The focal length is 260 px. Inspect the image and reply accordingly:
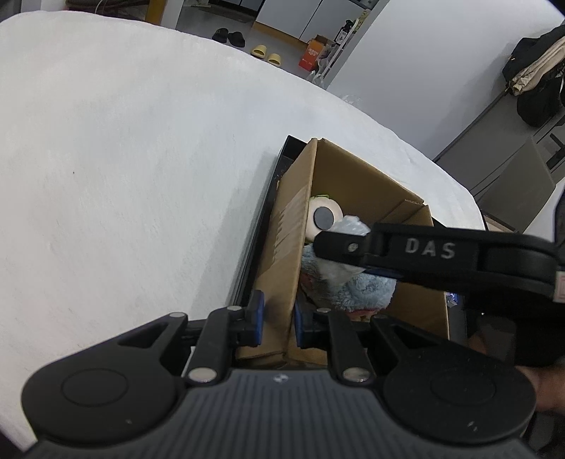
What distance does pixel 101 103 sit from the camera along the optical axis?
0.273 m

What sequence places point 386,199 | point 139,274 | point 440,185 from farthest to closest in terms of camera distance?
point 440,185 > point 386,199 > point 139,274

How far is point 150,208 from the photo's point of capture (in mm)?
235

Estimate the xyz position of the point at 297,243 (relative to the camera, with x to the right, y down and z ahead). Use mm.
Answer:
(11, 5, 154)

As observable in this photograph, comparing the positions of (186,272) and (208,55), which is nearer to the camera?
(186,272)

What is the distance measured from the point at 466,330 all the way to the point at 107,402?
48.9 cm

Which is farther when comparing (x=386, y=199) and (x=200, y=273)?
(x=386, y=199)

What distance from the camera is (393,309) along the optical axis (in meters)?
0.244

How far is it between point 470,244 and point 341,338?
0.171ft

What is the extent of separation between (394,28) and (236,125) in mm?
1279

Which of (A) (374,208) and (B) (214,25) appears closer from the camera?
(A) (374,208)

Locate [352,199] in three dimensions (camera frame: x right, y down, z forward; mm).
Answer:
(79, -39, 277)

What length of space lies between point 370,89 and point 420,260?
154.6cm

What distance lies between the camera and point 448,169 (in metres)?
1.410

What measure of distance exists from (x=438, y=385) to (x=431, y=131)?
69.96 inches

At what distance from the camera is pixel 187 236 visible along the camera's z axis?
0.238 m

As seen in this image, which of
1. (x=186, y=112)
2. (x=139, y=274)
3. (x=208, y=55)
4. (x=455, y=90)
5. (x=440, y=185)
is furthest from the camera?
(x=455, y=90)

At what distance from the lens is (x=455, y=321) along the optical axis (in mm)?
343

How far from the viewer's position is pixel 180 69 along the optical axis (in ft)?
1.258

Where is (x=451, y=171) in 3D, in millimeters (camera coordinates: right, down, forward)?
(1088, -403, 1372)

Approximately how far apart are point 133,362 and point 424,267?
97 millimetres

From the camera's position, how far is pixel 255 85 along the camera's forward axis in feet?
1.473

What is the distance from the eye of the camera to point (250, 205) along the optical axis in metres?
0.289
